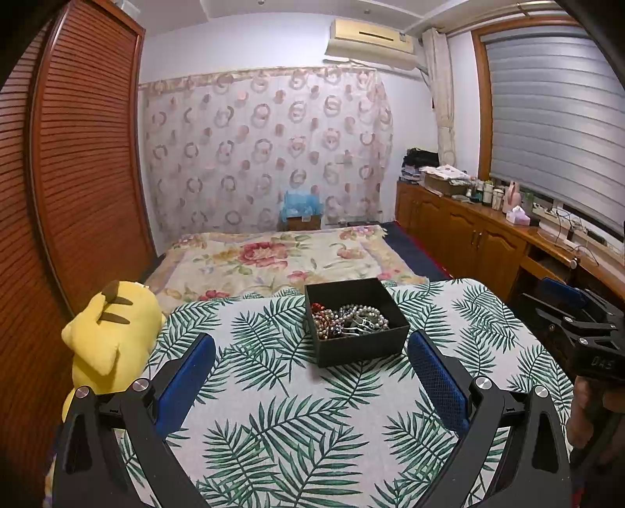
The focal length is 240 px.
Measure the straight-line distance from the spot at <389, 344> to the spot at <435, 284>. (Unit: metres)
approximately 0.246 metres
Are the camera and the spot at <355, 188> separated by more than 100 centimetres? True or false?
true
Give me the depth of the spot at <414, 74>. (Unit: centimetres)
approximately 173.4 centimetres
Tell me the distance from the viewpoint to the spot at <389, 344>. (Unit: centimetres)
approximately 30.8 centimetres
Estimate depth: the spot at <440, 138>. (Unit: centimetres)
approximately 179.5 centimetres
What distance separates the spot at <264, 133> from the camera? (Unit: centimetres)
approximately 183.8 centimetres
